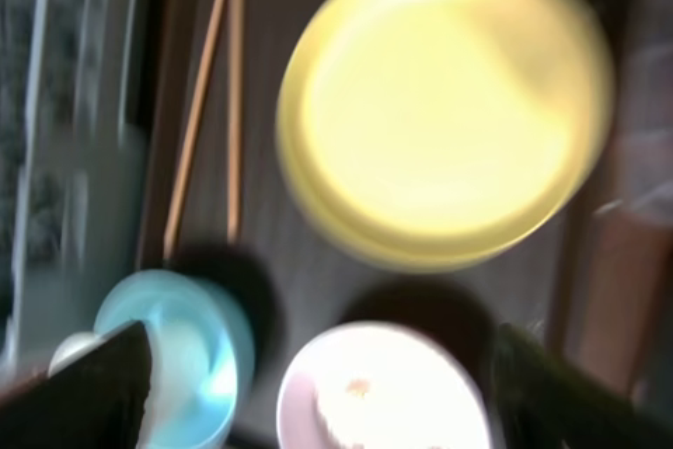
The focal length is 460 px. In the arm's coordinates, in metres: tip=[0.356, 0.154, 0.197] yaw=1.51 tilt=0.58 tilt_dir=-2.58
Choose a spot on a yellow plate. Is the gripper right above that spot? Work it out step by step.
Yellow plate: pixel (446, 96)
Going straight down, the gripper lands at: (431, 263)
Gap right in the picture ≈ 0.008 m
Gap up in the picture ≈ 0.102 m
Picture right, in the arm's axes = (cos(yaw), sin(yaw)) = (cos(1.51), sin(1.51)) = (0.061, 0.998)
Picture up, in the arm's axes = (-sin(yaw), cos(yaw)) = (-0.998, 0.061)
Move = gap right × picture right + gap up × picture up = 0.008 × (0.061, 0.998) + 0.102 × (-0.998, 0.061) = (-0.101, 0.014) m
Goal = tip + move = (0.356, 0.154) + (-0.101, 0.014) = (0.255, 0.168) m
Distance to move = √((-0.101)² + 0.014²) = 0.102 m
Lined up (within 0.02 m)? 0.102 ≥ 0.02, so no
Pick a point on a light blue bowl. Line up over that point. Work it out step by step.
Light blue bowl: pixel (159, 296)
Going straight down, the gripper lands at: (431, 263)
Gap right in the picture ≈ -0.185 m
Gap up in the picture ≈ -0.030 m
Picture right, in the arm's axes = (cos(yaw), sin(yaw)) = (cos(1.51), sin(1.51)) = (0.061, 0.998)
Picture up, in the arm's axes = (-sin(yaw), cos(yaw)) = (-0.998, 0.061)
Move = gap right × picture right + gap up × picture up = -0.185 × (0.061, 0.998) + (-0.030) × (-0.998, 0.061) = (0.019, -0.186) m
Goal = tip + move = (0.356, 0.154) + (0.019, -0.186) = (0.375, -0.032) m
Distance to move = √(0.019² + (-0.186)²) = 0.187 m
Lined up already (within 0.02 m)? 0.187 ≥ 0.02, so no
